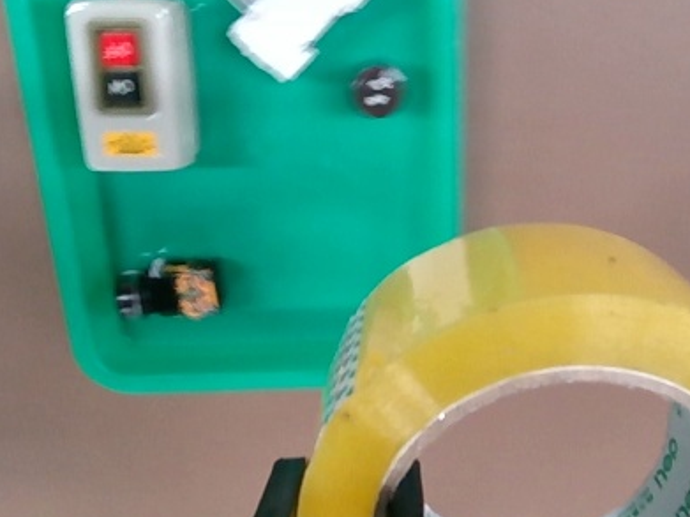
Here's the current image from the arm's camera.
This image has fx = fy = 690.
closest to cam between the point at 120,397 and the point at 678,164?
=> point at 678,164
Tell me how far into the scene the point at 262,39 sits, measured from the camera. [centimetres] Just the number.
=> 39.6
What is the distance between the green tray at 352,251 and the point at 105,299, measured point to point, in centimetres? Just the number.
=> 17.3
